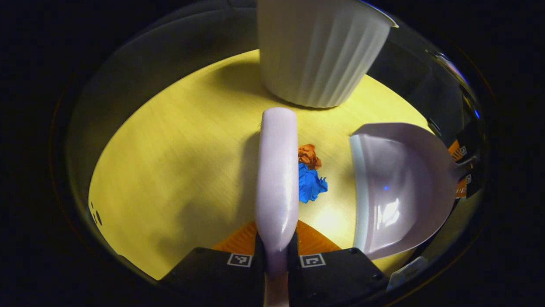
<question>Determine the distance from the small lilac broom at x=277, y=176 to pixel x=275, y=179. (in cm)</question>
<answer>0.3 centimeters</answer>
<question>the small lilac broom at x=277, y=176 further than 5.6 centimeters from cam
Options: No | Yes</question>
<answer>Yes</answer>
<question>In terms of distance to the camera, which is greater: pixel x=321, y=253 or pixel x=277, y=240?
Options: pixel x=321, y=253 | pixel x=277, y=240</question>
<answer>pixel x=277, y=240</answer>
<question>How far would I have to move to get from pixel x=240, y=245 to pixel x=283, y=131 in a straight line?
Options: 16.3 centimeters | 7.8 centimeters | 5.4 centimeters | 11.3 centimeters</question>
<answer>11.3 centimeters</answer>
